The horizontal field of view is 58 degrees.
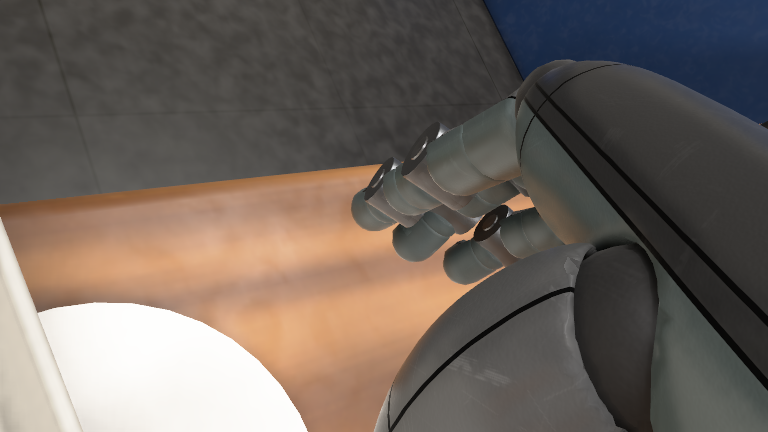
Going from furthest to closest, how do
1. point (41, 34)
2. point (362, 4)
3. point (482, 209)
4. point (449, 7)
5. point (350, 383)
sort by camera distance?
point (449, 7), point (362, 4), point (41, 34), point (350, 383), point (482, 209)

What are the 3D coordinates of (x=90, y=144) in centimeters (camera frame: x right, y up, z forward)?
(-49.4, 12.0, 115.5)

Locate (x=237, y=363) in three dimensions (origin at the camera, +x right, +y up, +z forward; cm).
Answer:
(-5.9, -5.9, 27.5)

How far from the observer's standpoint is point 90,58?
1.228m

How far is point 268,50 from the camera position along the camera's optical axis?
4.933 feet

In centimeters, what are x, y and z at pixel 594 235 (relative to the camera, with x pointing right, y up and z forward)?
(3.0, -0.3, 9.8)

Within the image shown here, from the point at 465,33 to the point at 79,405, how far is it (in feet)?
6.286

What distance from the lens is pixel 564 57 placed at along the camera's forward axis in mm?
1979

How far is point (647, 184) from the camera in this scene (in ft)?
0.301

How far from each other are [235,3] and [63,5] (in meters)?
0.376

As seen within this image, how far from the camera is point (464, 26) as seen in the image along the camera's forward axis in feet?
6.675

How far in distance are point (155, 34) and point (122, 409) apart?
48.30 inches

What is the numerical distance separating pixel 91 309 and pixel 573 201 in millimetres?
202

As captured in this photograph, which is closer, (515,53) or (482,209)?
(482,209)

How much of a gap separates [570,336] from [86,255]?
22.8 cm

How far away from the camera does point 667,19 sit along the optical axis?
5.753ft

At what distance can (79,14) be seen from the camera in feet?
4.116

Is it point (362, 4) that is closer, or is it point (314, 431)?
point (314, 431)

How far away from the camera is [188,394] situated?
0.846 ft

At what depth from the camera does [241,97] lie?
1399 millimetres

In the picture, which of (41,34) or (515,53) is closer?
(41,34)

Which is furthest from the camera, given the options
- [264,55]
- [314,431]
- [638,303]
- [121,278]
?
[264,55]

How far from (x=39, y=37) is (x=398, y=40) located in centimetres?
90.0
